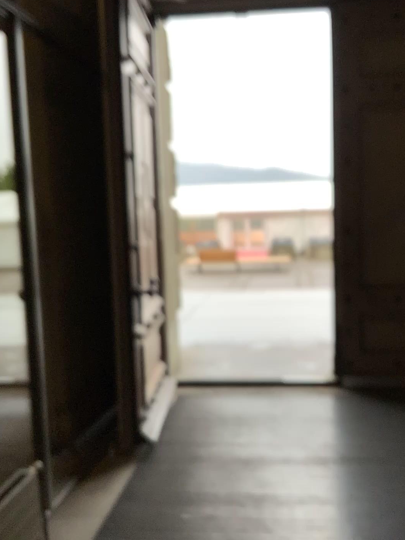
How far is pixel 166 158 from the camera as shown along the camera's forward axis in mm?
4834

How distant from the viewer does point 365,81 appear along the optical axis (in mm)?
4690

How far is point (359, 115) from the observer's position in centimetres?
467

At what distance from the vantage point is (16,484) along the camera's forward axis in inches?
96.0

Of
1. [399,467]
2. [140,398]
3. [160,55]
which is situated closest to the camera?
[399,467]

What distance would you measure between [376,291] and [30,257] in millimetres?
2793

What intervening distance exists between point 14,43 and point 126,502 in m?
2.21

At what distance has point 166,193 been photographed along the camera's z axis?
15.9 feet

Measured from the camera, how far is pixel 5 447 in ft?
12.1

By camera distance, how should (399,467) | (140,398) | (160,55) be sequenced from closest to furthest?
(399,467), (140,398), (160,55)

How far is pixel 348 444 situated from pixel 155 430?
4.04 ft

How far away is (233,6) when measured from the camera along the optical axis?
15.0ft

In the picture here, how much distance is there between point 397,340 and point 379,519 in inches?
84.2

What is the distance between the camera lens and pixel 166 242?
489cm

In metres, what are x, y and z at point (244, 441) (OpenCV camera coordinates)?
(0.26, 1.05, 3.81)

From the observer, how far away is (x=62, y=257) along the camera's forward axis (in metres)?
3.97

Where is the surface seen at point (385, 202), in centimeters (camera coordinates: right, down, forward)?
(138, -51, 467)

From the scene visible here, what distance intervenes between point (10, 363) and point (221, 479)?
1.40 m

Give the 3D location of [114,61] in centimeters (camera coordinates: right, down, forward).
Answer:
(-48, -113, 344)

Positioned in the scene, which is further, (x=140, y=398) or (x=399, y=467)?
(x=140, y=398)

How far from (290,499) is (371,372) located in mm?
1981
